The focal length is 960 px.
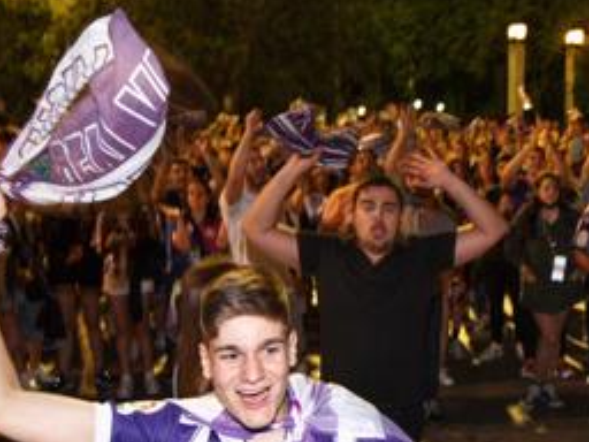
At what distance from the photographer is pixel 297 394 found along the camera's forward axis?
2297mm

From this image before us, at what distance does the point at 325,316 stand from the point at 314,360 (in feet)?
18.8

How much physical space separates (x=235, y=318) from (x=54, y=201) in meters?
0.46

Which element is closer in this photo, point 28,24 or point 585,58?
point 28,24

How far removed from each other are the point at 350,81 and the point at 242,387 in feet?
91.8

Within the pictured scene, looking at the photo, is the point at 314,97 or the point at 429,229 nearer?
the point at 429,229

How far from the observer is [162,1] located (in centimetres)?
1952

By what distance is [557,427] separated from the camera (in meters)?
7.47

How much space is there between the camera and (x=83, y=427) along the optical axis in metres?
2.25

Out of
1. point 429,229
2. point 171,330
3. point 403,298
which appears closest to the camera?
point 403,298

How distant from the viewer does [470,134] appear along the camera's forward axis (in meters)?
17.0

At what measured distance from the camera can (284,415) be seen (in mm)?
2231

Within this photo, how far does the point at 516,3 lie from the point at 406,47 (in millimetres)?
5329

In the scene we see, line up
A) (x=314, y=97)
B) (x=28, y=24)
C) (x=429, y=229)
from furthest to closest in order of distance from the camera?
1. (x=314, y=97)
2. (x=28, y=24)
3. (x=429, y=229)

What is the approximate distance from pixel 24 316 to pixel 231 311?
698cm

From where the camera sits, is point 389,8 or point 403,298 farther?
point 389,8

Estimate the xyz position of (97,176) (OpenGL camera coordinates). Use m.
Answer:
(-0.41, 0.09, -2.12)

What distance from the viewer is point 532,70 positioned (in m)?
43.0

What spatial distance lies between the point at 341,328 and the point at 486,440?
3.44 meters

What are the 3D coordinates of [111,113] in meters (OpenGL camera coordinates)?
(-0.38, 0.22, -2.13)

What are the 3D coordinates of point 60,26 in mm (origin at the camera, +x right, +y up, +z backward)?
(-4038, 3410, -17986)

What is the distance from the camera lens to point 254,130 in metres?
5.05

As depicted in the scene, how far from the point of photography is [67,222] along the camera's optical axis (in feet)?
27.9
